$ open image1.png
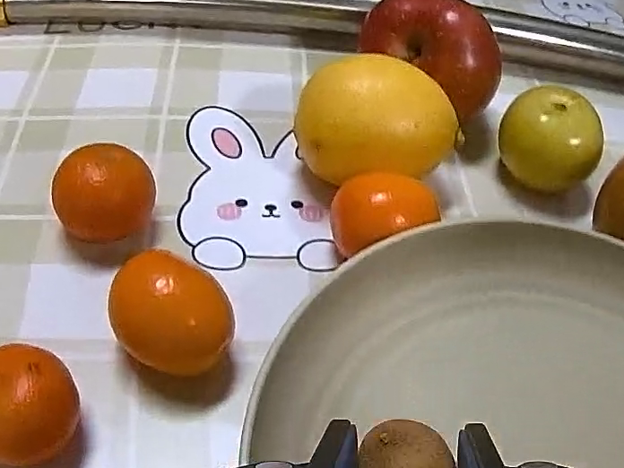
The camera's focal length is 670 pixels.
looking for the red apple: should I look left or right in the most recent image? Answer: right
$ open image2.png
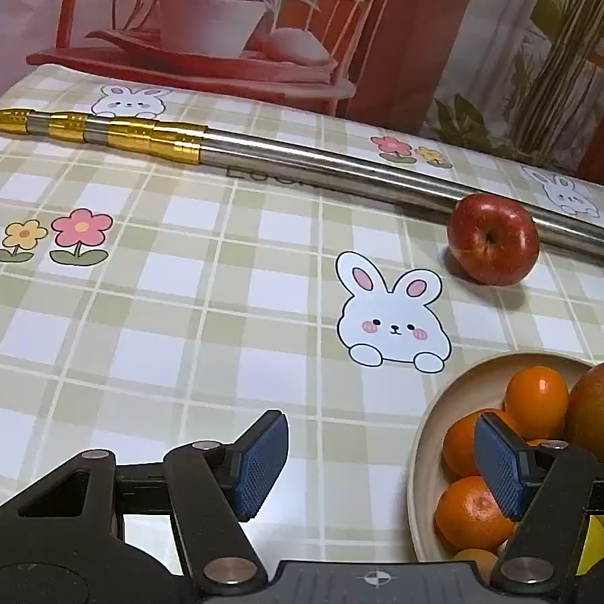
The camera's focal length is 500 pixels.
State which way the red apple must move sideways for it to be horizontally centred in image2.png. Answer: left
